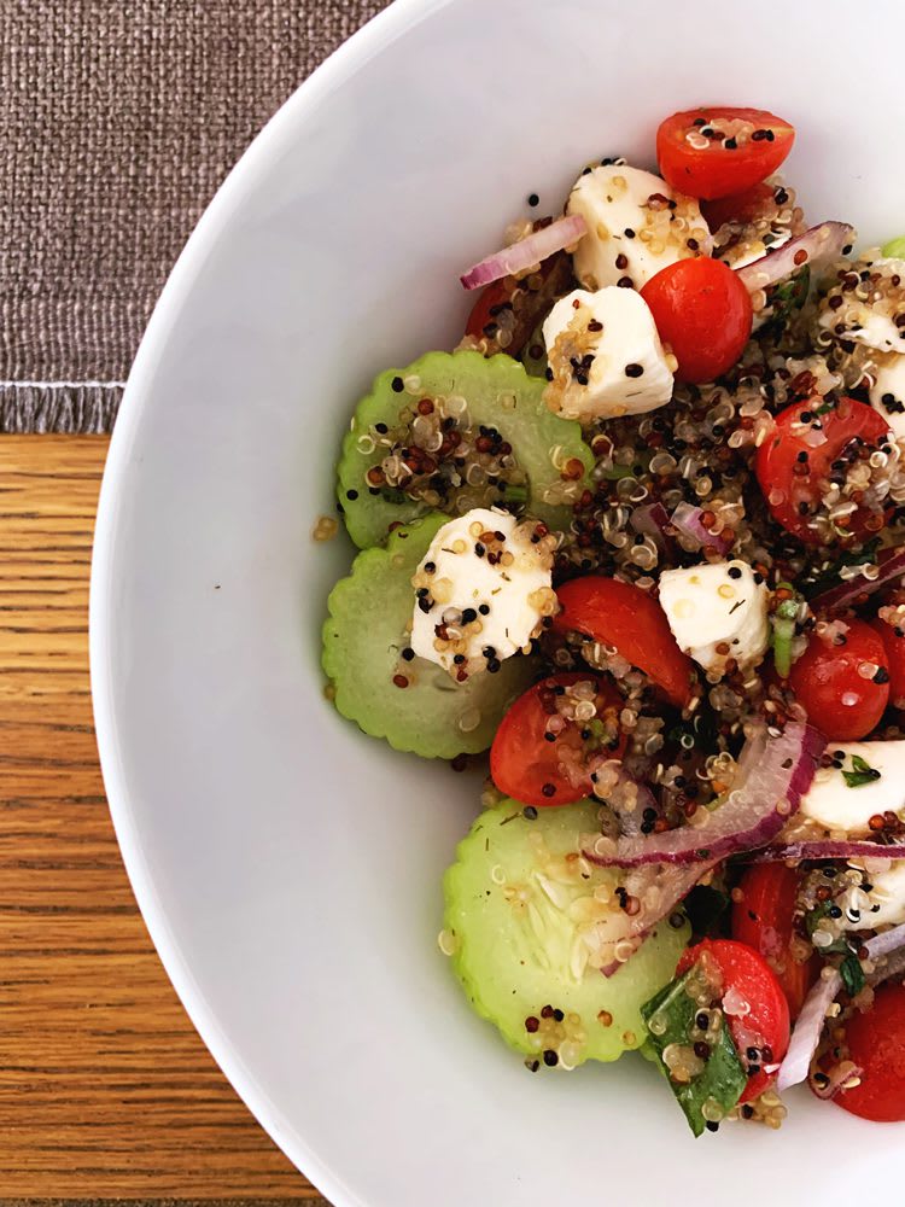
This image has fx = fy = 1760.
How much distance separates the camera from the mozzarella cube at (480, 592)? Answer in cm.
26.5 cm

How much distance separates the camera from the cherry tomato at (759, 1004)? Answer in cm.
26.4 cm

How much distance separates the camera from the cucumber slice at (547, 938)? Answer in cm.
27.0 cm

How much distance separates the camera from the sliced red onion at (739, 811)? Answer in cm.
26.9 cm

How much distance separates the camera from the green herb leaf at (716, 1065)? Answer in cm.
26.6 cm

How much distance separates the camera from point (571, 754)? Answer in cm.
26.9 cm

